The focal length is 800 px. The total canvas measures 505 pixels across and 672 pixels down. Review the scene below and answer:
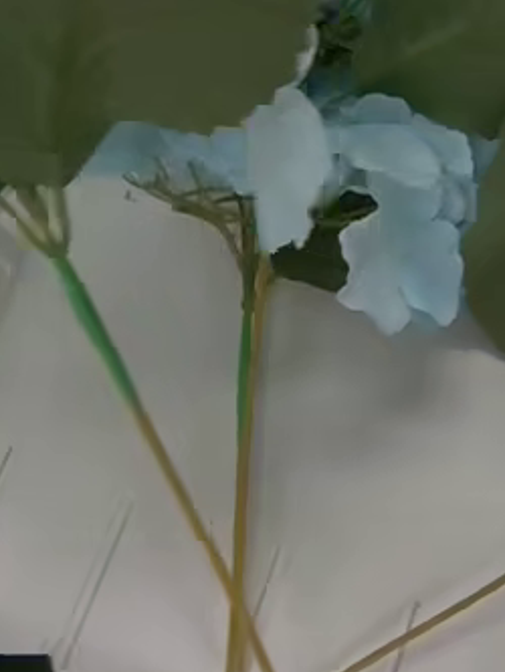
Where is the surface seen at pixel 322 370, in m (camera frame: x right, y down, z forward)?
(0.026, 0.012, 0.298)

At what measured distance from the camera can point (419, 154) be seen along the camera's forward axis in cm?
22.5

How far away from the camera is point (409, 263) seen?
0.772ft

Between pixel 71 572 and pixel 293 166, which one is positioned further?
pixel 71 572

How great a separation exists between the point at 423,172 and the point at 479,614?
15.3cm

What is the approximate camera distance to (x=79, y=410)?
304 millimetres

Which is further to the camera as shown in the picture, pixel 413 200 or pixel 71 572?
pixel 71 572

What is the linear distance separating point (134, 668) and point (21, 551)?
5.8 cm

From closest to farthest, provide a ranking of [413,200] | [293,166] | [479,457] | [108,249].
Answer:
[293,166] < [413,200] < [479,457] < [108,249]

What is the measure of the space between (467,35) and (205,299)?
0.14 meters

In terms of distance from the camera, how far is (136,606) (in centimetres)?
28.7

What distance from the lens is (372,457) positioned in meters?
0.29

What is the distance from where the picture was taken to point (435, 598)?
276 mm

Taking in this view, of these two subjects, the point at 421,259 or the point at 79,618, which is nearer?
the point at 421,259

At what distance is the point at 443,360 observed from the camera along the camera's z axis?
11.55 inches

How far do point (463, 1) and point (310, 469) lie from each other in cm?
16.7

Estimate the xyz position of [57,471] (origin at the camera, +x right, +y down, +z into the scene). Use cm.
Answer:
(-7.1, 4.9, 30.0)

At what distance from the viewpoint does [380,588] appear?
279mm

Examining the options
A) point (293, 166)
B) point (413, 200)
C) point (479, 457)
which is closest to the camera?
point (293, 166)

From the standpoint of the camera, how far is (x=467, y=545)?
0.28 meters

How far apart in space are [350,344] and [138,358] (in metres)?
0.08

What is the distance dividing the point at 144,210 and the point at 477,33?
0.511ft

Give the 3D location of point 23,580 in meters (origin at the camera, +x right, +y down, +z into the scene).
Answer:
(-0.081, 0.087, 0.293)
